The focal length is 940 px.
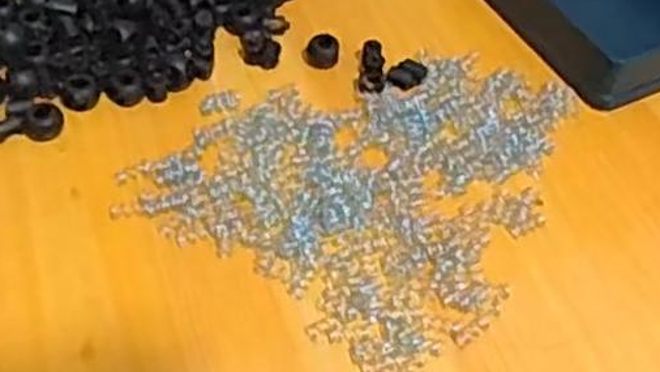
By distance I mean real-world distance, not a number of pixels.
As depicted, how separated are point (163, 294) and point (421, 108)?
0.154 meters

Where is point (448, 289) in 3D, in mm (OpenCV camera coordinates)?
(49, 42, 390)

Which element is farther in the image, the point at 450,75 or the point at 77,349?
the point at 450,75

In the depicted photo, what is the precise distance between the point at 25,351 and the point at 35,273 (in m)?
0.037

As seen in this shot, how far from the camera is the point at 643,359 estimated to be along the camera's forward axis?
37.4 centimetres

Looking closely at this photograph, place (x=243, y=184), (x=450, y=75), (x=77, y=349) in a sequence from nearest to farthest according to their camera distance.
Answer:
(x=77, y=349), (x=243, y=184), (x=450, y=75)

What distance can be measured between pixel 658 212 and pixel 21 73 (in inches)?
12.03

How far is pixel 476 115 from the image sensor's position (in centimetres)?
45.2

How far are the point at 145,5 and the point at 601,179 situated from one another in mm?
238

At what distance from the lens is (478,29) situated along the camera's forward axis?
0.498 m

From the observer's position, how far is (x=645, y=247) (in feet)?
1.353

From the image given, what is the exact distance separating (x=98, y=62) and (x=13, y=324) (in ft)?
0.463

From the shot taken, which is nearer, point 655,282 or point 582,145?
point 655,282

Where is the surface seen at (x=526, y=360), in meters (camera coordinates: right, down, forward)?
(0.077, 0.068, 0.372)

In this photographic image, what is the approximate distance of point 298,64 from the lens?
0.476 meters

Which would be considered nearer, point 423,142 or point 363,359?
point 363,359

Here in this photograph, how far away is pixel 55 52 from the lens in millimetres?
458

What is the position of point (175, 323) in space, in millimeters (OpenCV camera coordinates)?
(-61, 54, 377)

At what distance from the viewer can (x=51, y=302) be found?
381 millimetres

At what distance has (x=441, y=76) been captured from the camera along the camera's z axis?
46.9 cm

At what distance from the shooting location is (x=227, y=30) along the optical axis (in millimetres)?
482

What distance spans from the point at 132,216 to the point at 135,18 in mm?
111

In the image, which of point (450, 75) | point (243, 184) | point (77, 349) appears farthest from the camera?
point (450, 75)
